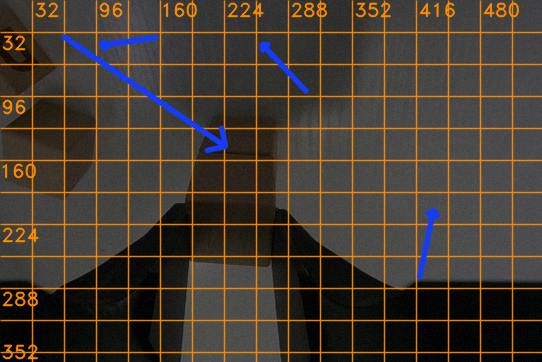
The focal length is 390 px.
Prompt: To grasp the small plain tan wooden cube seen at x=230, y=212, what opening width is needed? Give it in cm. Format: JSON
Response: {"value_cm": 3.0}

